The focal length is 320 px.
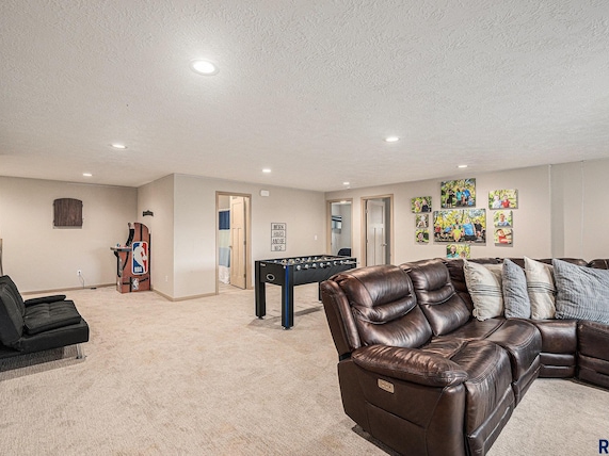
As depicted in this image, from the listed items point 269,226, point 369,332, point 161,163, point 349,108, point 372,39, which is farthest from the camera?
point 269,226

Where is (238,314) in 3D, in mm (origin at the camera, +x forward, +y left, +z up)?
(4912, 1028, -1350)

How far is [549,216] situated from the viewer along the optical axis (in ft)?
16.4

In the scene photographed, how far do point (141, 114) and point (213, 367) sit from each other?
2446 millimetres

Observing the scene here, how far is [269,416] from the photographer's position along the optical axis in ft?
7.39

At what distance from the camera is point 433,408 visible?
1595 millimetres

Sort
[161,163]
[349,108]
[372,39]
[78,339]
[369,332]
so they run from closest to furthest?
[372,39] < [369,332] < [349,108] < [78,339] < [161,163]

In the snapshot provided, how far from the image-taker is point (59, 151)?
415cm

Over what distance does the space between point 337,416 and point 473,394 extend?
101 centimetres

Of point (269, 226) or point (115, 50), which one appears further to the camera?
point (269, 226)

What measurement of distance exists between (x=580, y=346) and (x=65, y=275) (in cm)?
867

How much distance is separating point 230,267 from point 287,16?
262 inches

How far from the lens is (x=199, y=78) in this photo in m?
2.15

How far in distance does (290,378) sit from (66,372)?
6.90 ft

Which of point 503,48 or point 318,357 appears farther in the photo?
point 318,357

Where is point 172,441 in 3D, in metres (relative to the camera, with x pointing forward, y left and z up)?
(1.99, 0.83, -1.34)

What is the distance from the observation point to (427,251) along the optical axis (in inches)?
254

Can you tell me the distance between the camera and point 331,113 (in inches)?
110

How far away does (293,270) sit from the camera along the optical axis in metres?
4.32

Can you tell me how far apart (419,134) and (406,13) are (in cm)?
208

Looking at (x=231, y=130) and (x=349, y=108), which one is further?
(x=231, y=130)

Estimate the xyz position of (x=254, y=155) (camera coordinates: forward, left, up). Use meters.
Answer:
(4.33, 0.69, 1.00)

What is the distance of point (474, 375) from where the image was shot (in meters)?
1.71
